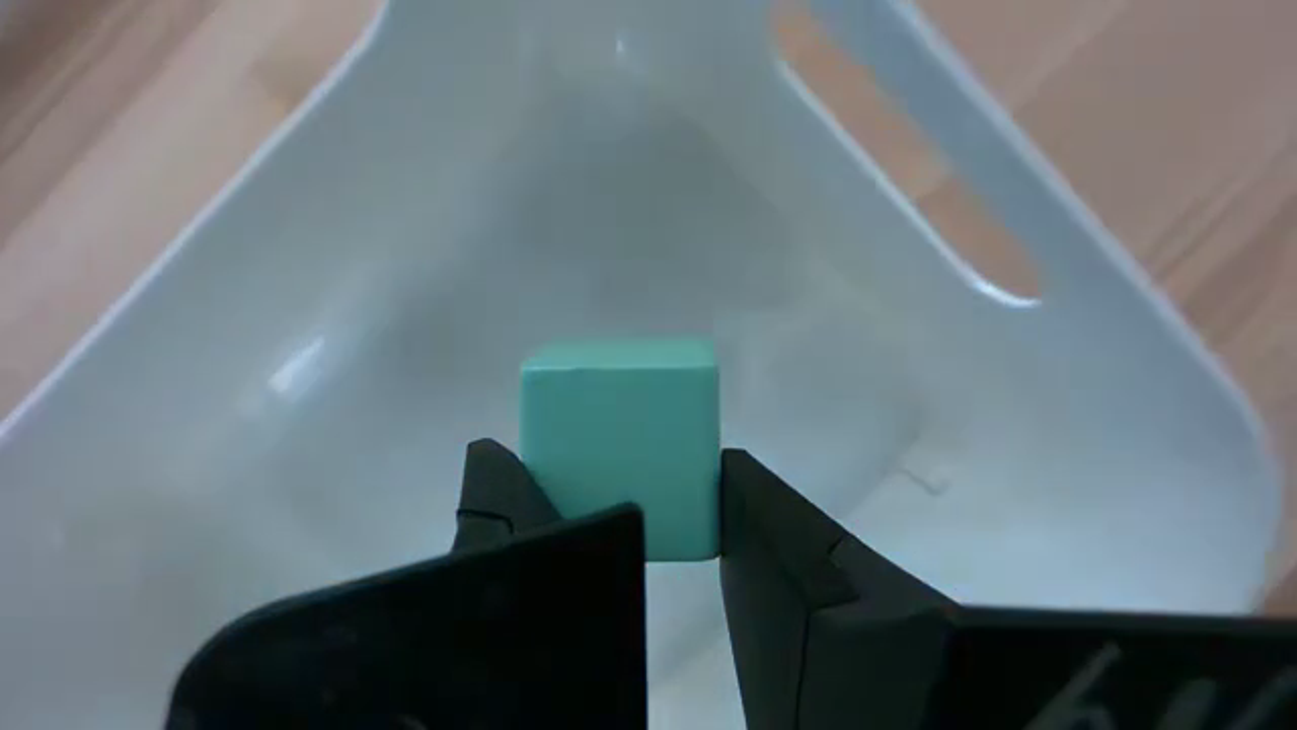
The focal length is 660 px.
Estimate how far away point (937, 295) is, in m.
0.154
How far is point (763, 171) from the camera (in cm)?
15.1
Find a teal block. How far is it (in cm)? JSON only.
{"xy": [619, 434], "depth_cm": 9.5}
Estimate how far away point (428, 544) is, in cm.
16.0
